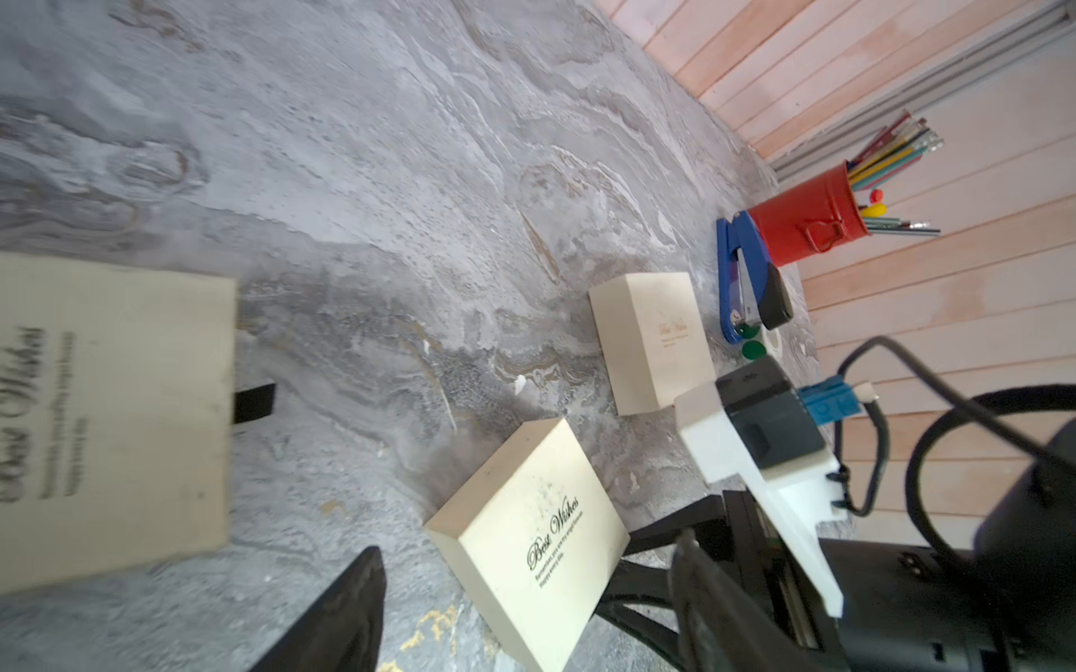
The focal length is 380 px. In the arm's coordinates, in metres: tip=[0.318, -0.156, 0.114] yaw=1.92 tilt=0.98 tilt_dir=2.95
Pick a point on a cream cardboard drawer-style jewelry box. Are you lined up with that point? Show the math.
Cream cardboard drawer-style jewelry box: at (528, 533)
Spot straight below the gripper: (394, 523)
Offset right in the picture ≈ 0.049 m
Offset up in the picture ≈ -0.004 m
Picture right, in the arm's axes = (cos(yaw), sin(yaw)) = (cos(1.92), sin(1.92)) = (-0.342, 0.940)
Picture up, in the arm's axes = (-sin(yaw), cos(yaw)) = (-0.940, -0.342)
Move = offset right * picture right + offset up * picture up = 0.049 * (-0.342, 0.940) + (-0.004) * (-0.940, -0.342) = (-0.013, 0.047) m
New position = tip + move = (0.318, -0.156) + (-0.013, 0.047) = (0.305, -0.109) m
Distance to move = sqrt((-0.013)^2 + 0.047^2) = 0.049 m
Lined up (within 0.02 m)? 0.049 >= 0.02, so no
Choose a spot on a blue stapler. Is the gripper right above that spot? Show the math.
Blue stapler: at (748, 271)
Spot straight below the gripper: (394, 523)
Offset right in the picture ≈ 0.353 m
Offset up in the picture ≈ 0.219 m
Picture right, in the arm's axes = (cos(yaw), sin(yaw)) = (cos(1.92), sin(1.92)) = (-0.342, 0.940)
Picture up, in the arm's axes = (-sin(yaw), cos(yaw)) = (-0.940, -0.342)
Move = offset right * picture right + offset up * picture up = 0.353 * (-0.342, 0.940) + 0.219 * (-0.940, -0.342) = (-0.327, 0.257) m
New position = tip + move = (0.318, -0.156) + (-0.327, 0.257) = (-0.009, 0.101) m
Distance to move = sqrt((-0.327)^2 + 0.257^2) = 0.416 m
Lined up (within 0.02 m)? 0.416 >= 0.02, so no
